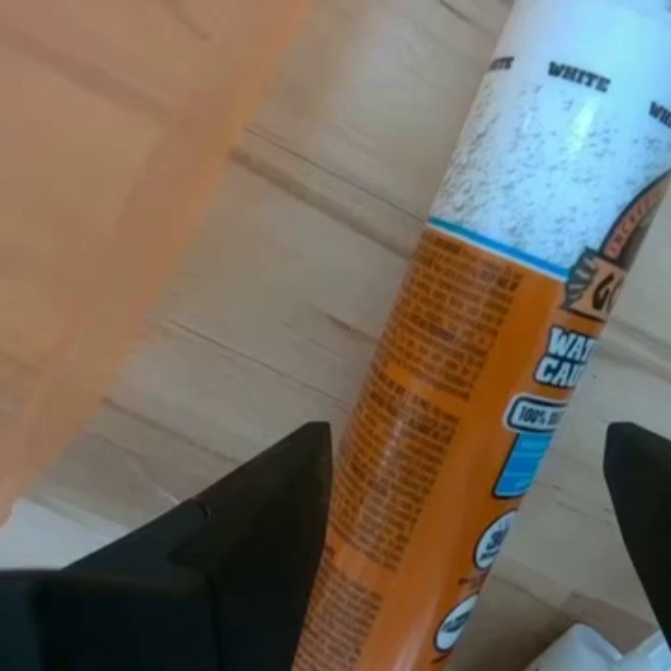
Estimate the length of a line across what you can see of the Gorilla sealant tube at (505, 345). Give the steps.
True size ~ 4.5 cm
Opposite edges: (398, 300), (580, 377)
Size in the image = sqrt((580 - 398)**2 + (377 - 300)**2) = 198 px
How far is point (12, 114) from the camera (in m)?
0.15
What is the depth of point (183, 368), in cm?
17.1
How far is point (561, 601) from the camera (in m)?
0.19
